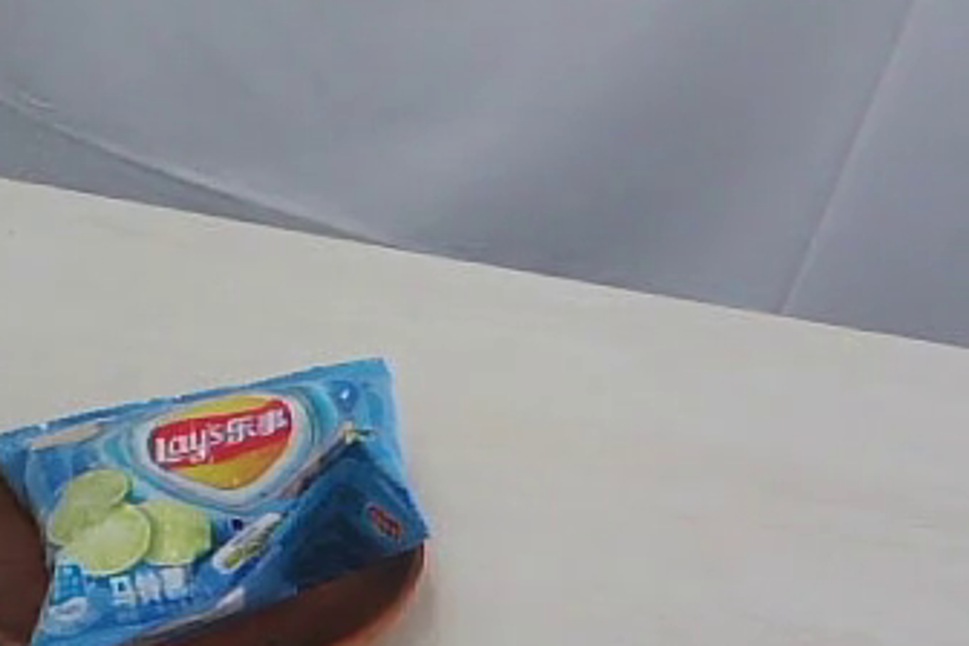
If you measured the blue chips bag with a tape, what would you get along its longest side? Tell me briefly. 104 mm, roughly.
